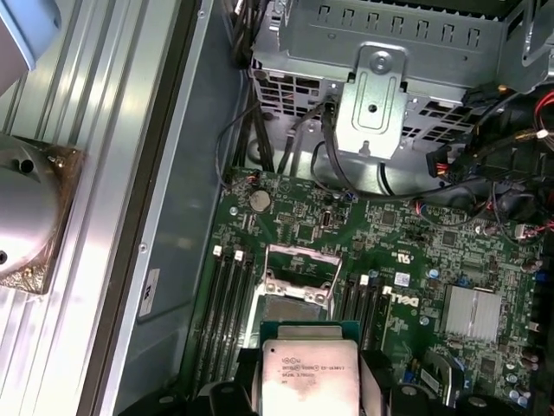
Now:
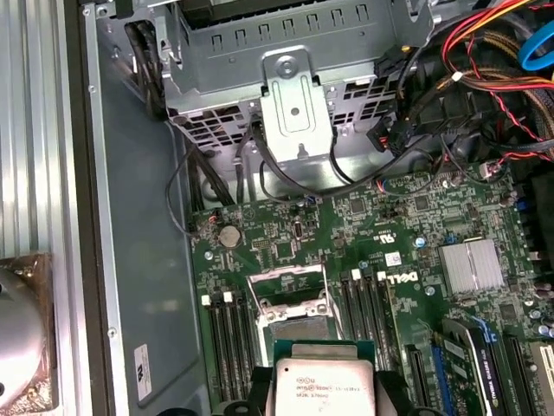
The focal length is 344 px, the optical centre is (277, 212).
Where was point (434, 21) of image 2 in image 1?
[549, 73]
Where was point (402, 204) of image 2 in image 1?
[430, 232]
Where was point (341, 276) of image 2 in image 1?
[349, 276]
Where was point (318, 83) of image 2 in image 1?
[404, 90]
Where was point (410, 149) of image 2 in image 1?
[460, 185]
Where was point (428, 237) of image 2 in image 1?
[442, 271]
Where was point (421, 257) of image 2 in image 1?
[428, 287]
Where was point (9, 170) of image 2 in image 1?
[73, 60]
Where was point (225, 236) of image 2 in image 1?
[256, 199]
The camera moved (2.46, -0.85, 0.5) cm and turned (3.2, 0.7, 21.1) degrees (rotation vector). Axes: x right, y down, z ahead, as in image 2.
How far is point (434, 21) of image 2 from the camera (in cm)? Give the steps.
Same point in image 1: (549, 73)
Lens distortion: small
With the camera's turn undone = (549, 73) rotated by (-3.2, -0.7, -21.1) degrees = (473, 12)
Parallax in x = 473 - 434 = 39 px
Pixels from centre = 473 - 277 = 196 px
Depth = (focal length * move right - pixels from centre * move ahead) / parallax = (344 * 2.46 - 196 * 0.5) / 39 = (846.24 - 98) / 39 = 748.24 / 39 = 19.2 cm
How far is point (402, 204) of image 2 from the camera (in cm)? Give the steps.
Same point in image 1: (430, 232)
Lens distortion: small
With the camera's turn undone = (430, 232) rotated by (-3.2, -0.7, -21.1) degrees = (426, 195)
Parallax in x = 426 - 402 = 24 px
Pixels from centre = 426 - 277 = 149 px
Depth = (focal length * move right - pixels from centre * move ahead) / parallax = (344 * 2.46 - 149 * 0.5) / 24 = (846.24 - 74.5) / 24 = 771.74 / 24 = 32.2 cm
